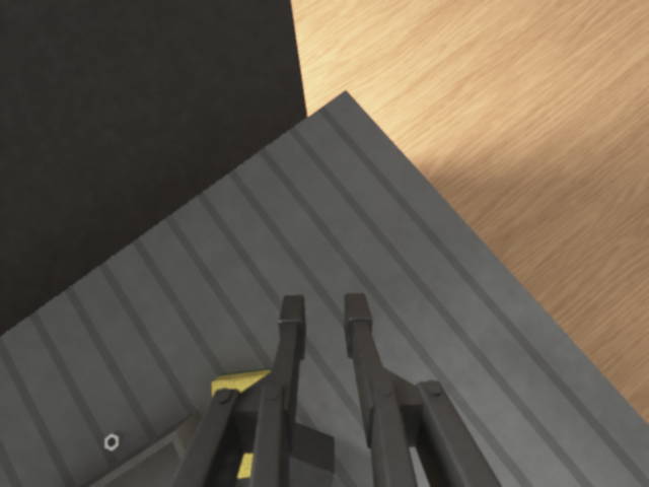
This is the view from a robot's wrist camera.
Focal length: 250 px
### how far away is the surface at <494, 91> from the camera in this shot
Use centimetres. No need to be exact. Tell me briefly.
Looks like 103 cm.

### Can you tell how far the box seen at <311, 459> is from the camera in centimetres? No need to be exact. Tell me briefly.
Approximately 25 cm.

### If you stretched a string from the nut seen at <111, 441> straight to the box seen at <311, 459>, how long would it be in centimetres? No need to be exact. Tell me briefly.
I get 25 cm.

### Of the surface at <539, 196> and the surface at <175, 381>, which has the smaller depth? Tell me briefly.
The surface at <175, 381> sits closer.

### How far away from the viewer does the surface at <160, 422> sit in centimetres? No need to be exact. Tell me briefly.
31 cm.

### From the camera, how far is the nut seen at <111, 441> in centimetres? No need to be exact. Tell me briefly.
It's 30 cm away.

### How far is the surface at <593, 484> from where the picture was taken in centimetres? No need to be exact. Tell me briefly.
I'd say 28 cm.

